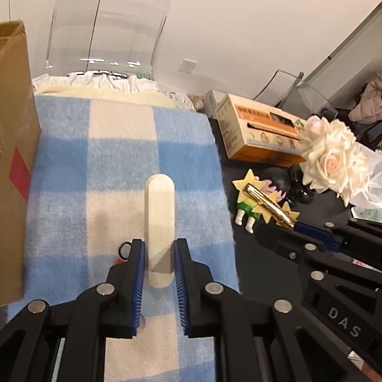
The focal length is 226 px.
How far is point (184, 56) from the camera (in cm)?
110.6
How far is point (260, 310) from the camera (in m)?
0.07
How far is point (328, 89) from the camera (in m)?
1.96
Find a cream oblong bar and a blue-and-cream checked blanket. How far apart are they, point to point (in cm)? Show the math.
Cream oblong bar: pixel (160, 223), depth ≈ 12.1 cm
Blue-and-cream checked blanket: pixel (182, 150), depth ≈ 43.7 cm
Difference in the image plane ≈ 10.2 cm
Depth difference = 43.7 − 12.1 = 31.6 cm
Total distance = √(difference in the image plane² + depth difference²) = √(10.2² + 31.6²) = 33.2 cm
